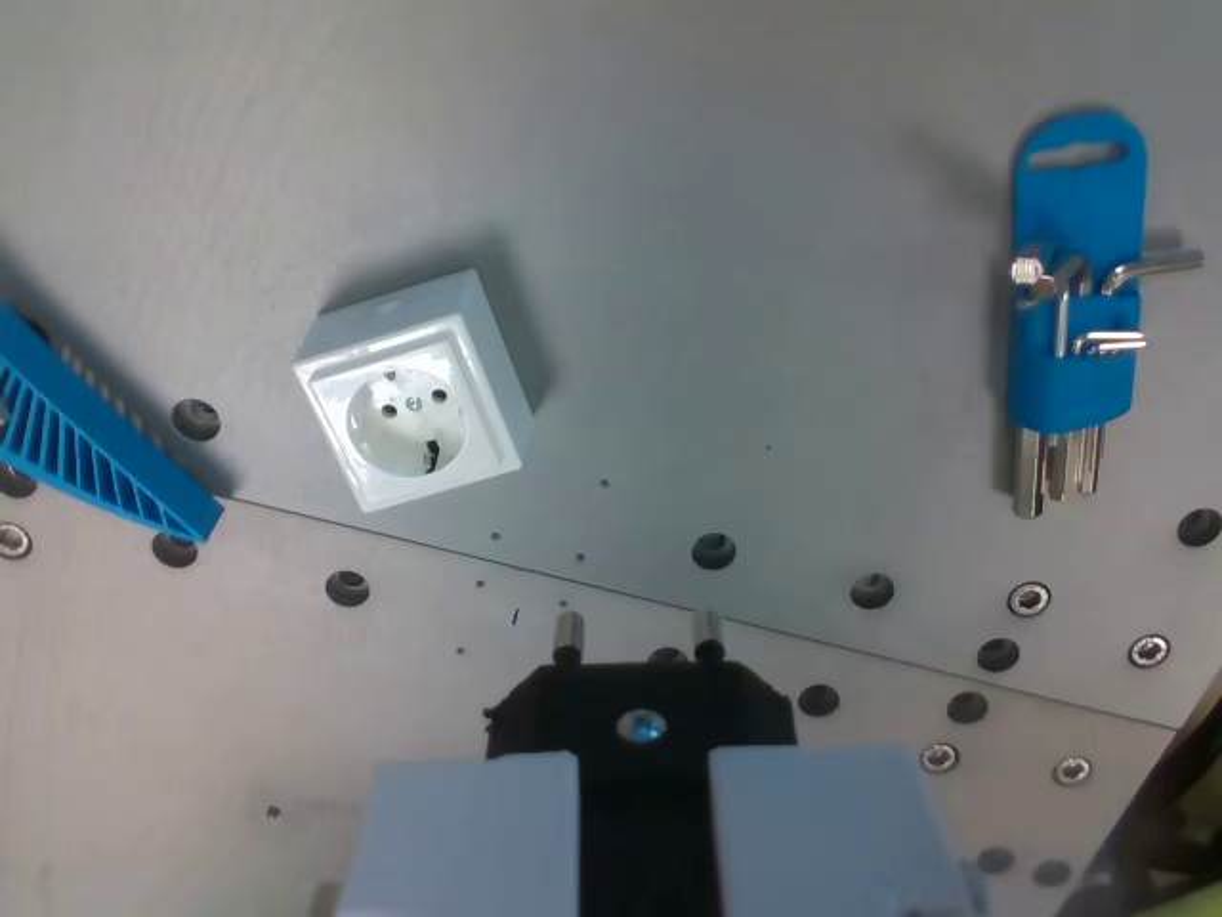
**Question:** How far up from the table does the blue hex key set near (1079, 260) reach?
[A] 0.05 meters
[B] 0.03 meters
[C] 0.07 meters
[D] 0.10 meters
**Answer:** A

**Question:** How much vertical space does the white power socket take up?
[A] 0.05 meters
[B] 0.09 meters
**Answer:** A

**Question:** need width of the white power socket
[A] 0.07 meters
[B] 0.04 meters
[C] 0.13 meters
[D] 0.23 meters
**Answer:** A

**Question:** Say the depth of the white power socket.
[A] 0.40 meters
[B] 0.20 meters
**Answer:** A

